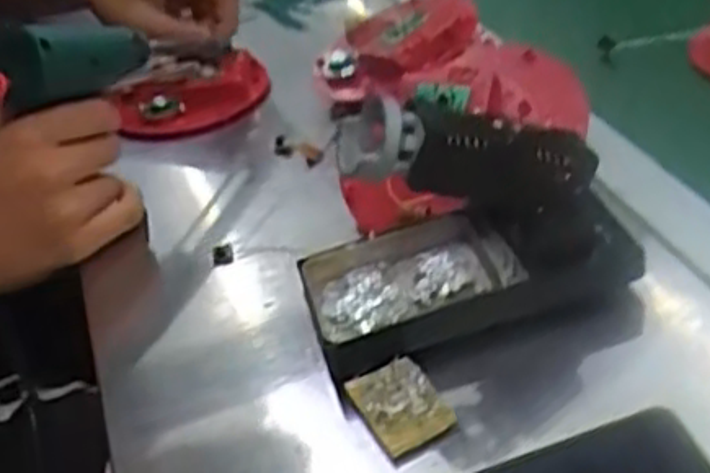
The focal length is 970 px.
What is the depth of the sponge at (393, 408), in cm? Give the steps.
Edges: (378, 368), (427, 443)
Real size ≈ 4.1 cm
Apparent size = √((427 − 378)² + (443 − 368)²) = 90 px
Distance = focal length × real size ÷ apparent size = 970 × 4.1 ÷ 90 = 44.2 cm
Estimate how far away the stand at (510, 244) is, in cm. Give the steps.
Edges: (296, 264), (598, 163)
Real size ≈ 15.7 cm
Apparent size = √((598 − 296)² + (264 − 163)²) = 318 px
Distance = focal length × real size ÷ apparent size = 970 × 15.7 ÷ 318 = 47.9 cm
